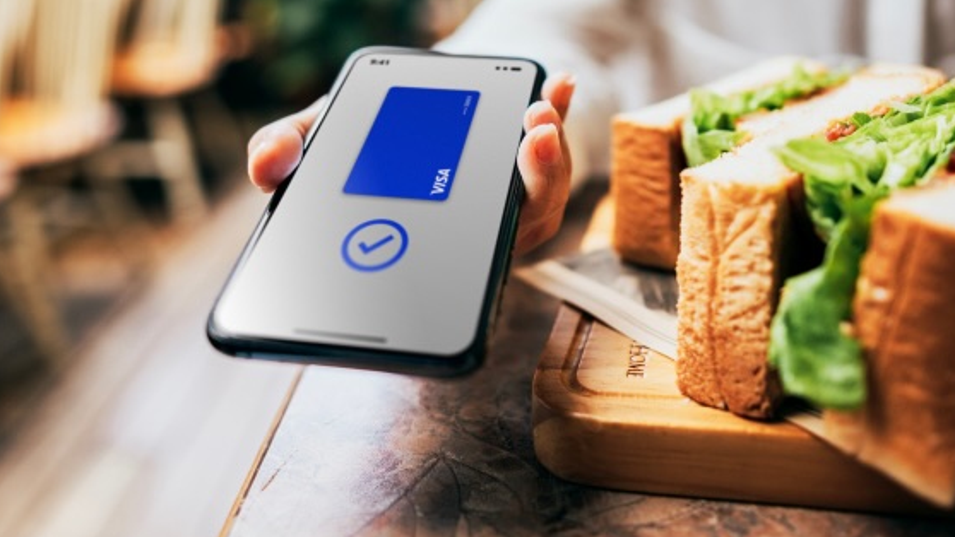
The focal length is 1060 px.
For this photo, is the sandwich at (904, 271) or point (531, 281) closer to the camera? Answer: the sandwich at (904, 271)
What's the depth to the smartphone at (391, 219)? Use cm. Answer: ~32.8 cm
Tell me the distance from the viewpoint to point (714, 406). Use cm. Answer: ~31.4 cm
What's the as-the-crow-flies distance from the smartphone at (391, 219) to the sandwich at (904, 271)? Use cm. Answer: ~14.9 cm
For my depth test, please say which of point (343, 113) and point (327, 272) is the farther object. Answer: point (343, 113)
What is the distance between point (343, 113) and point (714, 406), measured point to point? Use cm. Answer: ~16.0 cm
